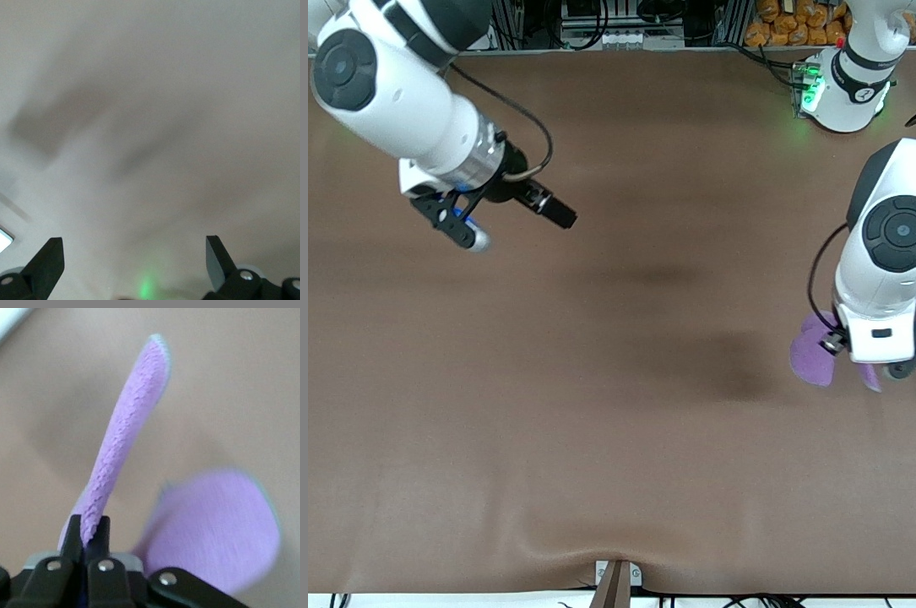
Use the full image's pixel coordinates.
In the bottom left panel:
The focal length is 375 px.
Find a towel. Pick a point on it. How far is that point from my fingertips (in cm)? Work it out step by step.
Where the fingertips would meet: pixel (89, 551), depth ≈ 16.4 cm
Towel: pixel (134, 416), depth ≈ 15.3 cm
Ahead = object depth − fingertip depth = 15.3 − 16.4 = -1.1 cm
Right of the fingertips ≈ 1.9 cm
Down from the fingertips ≈ -6.0 cm
Straight-line distance = √(ahead² + right² + down²) = √((-1.1)² + 1.9² + (-6.0)²) = 6.4 cm
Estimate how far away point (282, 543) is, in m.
0.372
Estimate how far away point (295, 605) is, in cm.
36.7
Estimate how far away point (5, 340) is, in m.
0.453
